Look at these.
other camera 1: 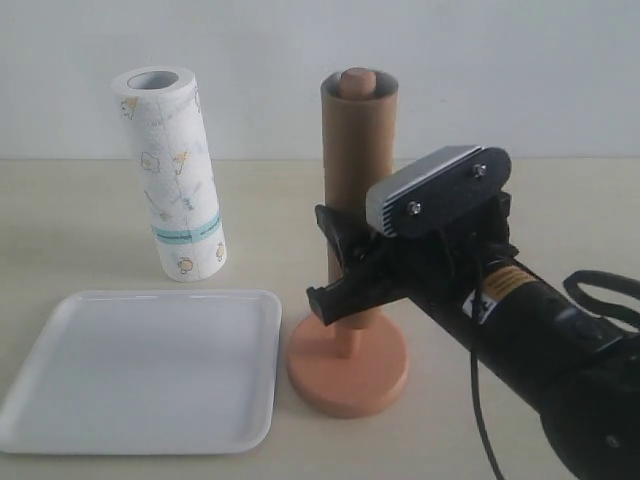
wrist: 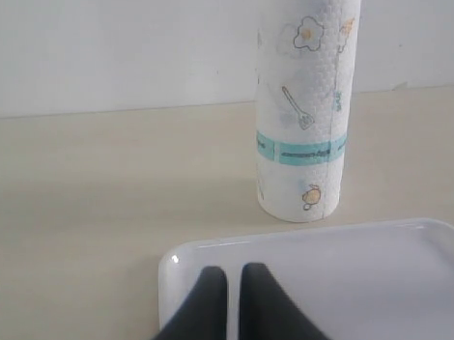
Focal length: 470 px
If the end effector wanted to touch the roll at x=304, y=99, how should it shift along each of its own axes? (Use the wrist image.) right 5.5 cm / up 0.9 cm / forward 28.0 cm
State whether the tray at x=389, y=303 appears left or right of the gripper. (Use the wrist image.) right
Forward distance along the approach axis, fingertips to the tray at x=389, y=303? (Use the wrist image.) approximately 20.4 cm
